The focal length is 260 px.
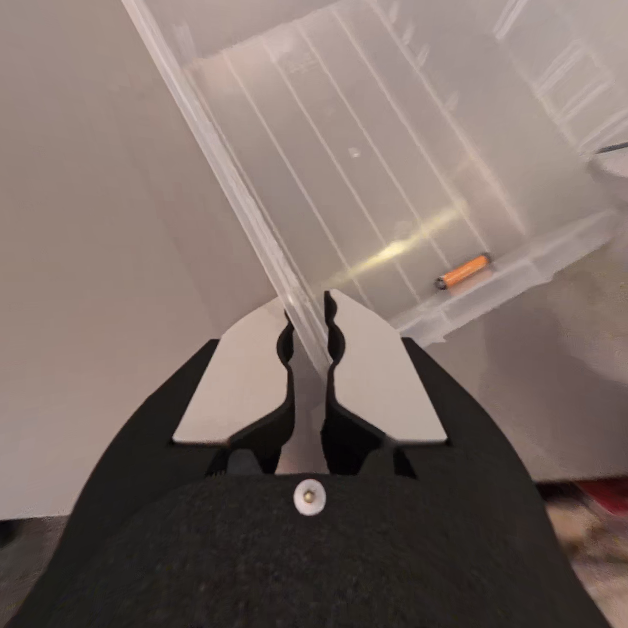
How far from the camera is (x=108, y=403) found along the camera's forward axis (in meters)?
0.19

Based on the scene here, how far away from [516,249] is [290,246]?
0.18 meters

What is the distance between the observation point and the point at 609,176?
0.477ft

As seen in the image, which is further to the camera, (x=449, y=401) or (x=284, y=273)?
(x=284, y=273)

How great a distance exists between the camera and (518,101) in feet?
0.76

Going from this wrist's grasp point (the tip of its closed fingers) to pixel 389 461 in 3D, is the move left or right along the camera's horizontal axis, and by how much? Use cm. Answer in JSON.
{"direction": "right", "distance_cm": 1.8}

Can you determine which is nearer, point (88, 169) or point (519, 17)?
point (88, 169)

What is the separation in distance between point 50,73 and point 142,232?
153mm

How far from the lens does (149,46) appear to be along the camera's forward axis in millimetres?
134

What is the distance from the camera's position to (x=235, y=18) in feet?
0.73

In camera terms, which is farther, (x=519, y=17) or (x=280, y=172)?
(x=519, y=17)

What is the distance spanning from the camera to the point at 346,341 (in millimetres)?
93

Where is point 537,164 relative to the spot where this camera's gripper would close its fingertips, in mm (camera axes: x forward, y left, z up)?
(81, -191, 118)

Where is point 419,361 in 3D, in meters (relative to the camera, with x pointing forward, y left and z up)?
(0.084, -0.034, -0.015)

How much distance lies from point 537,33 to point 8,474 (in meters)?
0.56

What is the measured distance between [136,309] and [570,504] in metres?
0.38

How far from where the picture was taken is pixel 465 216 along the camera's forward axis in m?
0.22

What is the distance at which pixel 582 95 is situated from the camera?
234mm

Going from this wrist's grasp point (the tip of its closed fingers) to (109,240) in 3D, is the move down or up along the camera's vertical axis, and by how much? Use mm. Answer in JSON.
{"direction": "up", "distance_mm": 46}

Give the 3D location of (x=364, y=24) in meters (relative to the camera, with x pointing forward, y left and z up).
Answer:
(0.230, -0.044, 0.253)

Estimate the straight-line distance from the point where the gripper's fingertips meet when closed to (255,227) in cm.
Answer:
9.5

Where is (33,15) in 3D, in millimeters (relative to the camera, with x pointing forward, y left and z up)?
(215, 229, 244)

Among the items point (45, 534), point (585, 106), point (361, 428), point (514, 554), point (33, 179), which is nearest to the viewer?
point (514, 554)

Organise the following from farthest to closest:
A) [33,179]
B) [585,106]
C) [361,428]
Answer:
[585,106], [33,179], [361,428]

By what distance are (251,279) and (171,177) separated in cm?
10.3

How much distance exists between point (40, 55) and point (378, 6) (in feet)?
0.94

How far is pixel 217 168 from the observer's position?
209 mm
